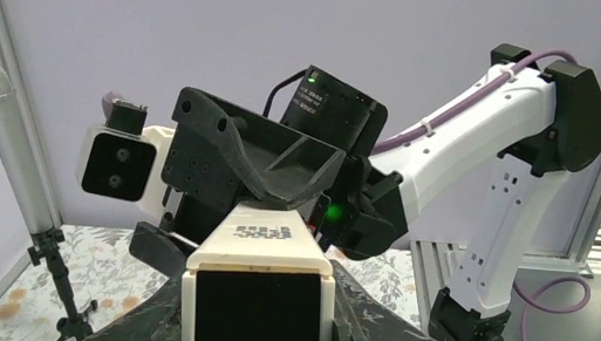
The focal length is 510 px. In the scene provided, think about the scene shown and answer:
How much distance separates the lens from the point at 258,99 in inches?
34.43

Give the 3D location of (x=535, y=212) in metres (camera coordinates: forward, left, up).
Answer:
(0.552, -0.253, -0.046)

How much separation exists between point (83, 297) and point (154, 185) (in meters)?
0.601

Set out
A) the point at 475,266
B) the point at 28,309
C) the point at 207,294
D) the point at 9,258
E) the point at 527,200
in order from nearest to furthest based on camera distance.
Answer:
the point at 207,294 → the point at 527,200 → the point at 475,266 → the point at 28,309 → the point at 9,258

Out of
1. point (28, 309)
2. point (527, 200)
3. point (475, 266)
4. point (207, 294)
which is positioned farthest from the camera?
point (28, 309)

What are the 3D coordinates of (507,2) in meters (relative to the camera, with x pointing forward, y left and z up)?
(0.767, -0.301, 0.243)

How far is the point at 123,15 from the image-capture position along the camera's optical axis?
826 millimetres

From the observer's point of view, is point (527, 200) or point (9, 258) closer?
point (527, 200)

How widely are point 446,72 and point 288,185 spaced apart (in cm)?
66.1

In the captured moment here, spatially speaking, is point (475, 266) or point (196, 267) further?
point (475, 266)

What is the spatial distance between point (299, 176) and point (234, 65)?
63.5 centimetres

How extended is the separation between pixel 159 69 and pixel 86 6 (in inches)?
5.96

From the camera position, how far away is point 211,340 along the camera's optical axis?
9.2cm

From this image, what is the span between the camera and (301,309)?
0.094 meters

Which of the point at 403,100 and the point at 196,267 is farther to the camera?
the point at 403,100

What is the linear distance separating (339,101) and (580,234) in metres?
0.761

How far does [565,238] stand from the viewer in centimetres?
94.0

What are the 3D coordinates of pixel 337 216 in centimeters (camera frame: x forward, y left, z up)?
(38.5, -2.8, -3.5)

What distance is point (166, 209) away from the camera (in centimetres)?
31.2

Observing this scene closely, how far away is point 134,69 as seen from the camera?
0.868 meters

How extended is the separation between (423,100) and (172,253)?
65.0 cm

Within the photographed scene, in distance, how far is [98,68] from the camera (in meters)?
0.872

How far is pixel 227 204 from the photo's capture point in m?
0.286
